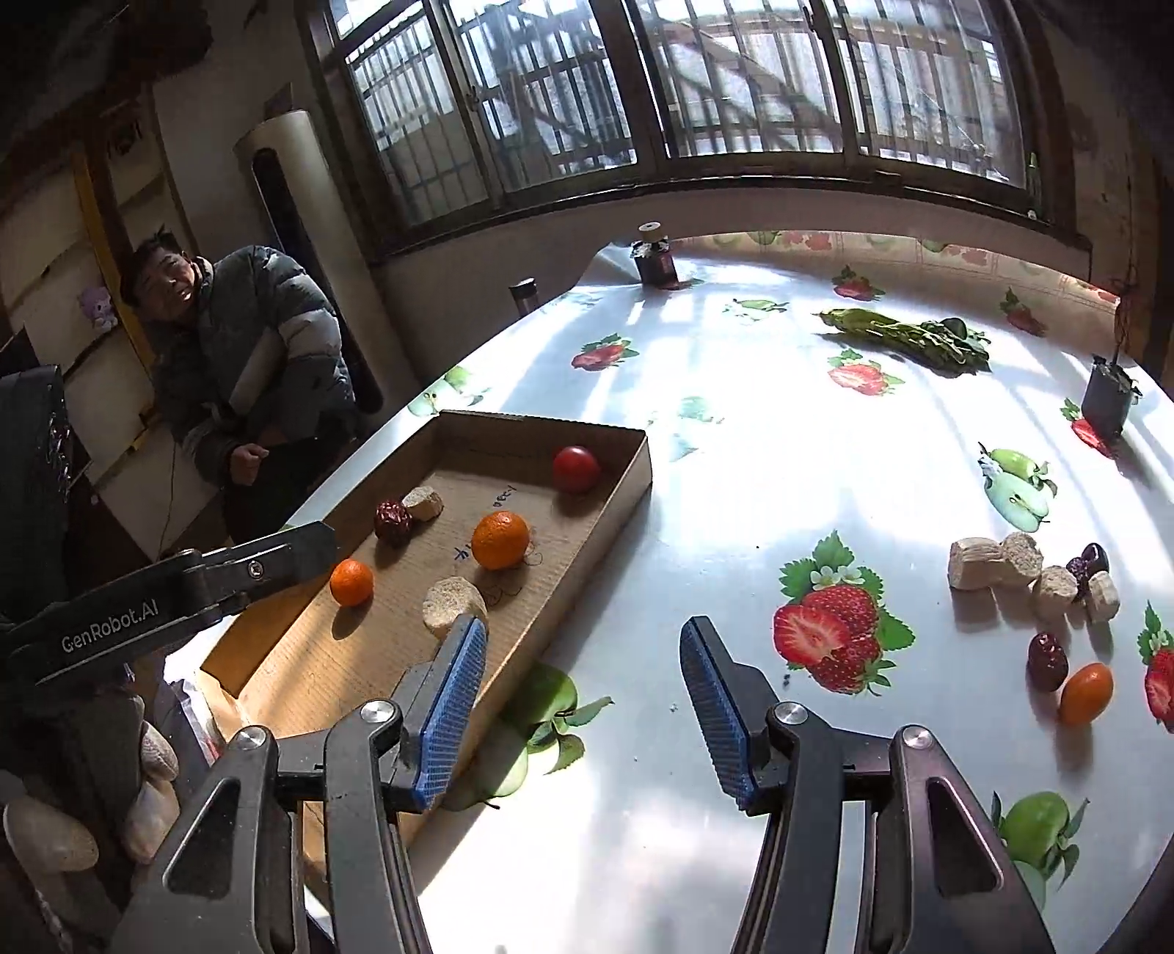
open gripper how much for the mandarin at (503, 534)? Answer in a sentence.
Measured across, the mandarin at (503, 534) comes to 3.2 cm.
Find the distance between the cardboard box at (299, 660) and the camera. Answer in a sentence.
The distance from the camera to the cardboard box at (299, 660) comes out to 25.0 cm.
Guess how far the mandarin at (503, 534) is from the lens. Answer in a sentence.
The camera sees the mandarin at (503, 534) at a depth of 25.0 cm.
